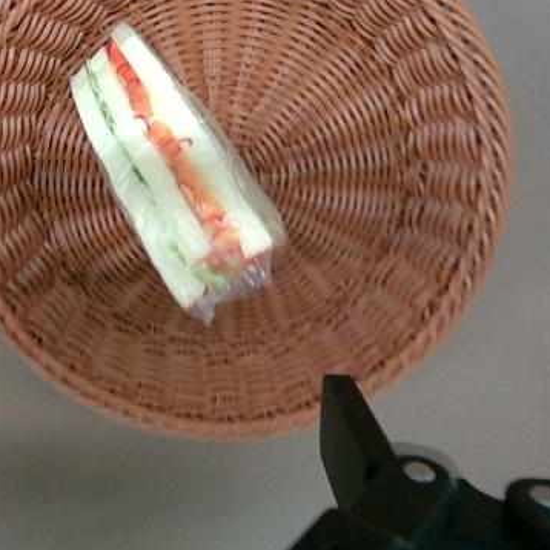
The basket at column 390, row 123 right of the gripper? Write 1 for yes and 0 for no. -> 1
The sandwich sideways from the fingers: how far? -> Right by 5 millimeters
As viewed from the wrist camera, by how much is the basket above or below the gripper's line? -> Up by 61 millimeters
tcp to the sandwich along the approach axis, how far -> ~98 millimeters
